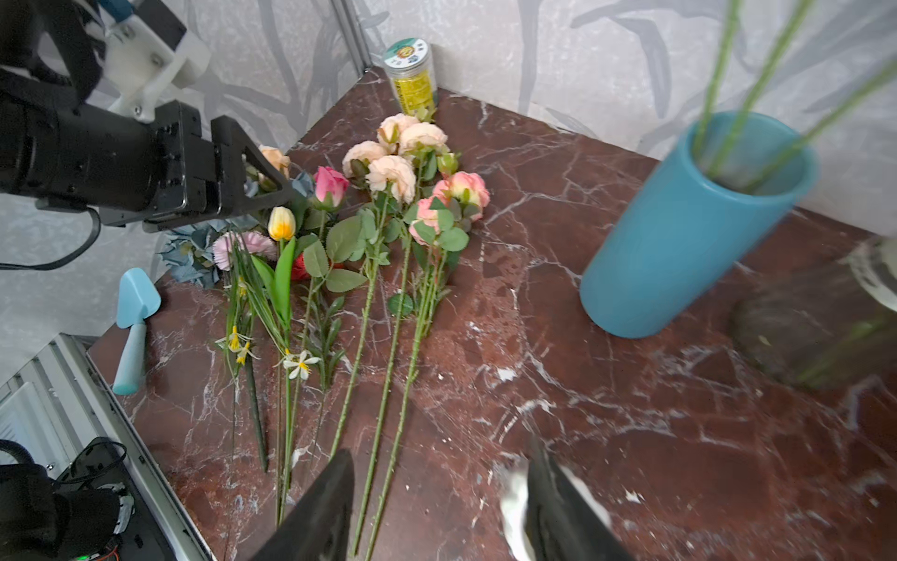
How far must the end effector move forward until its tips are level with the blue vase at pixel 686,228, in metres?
0.145 m
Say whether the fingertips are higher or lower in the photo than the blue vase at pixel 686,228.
lower
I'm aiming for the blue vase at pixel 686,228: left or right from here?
right
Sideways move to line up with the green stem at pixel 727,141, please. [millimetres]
181 mm to the right
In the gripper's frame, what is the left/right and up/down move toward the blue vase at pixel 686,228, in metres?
0.167 m to the right; 0.023 m up
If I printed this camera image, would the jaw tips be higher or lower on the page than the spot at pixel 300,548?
higher
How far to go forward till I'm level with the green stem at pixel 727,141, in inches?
6.1 in
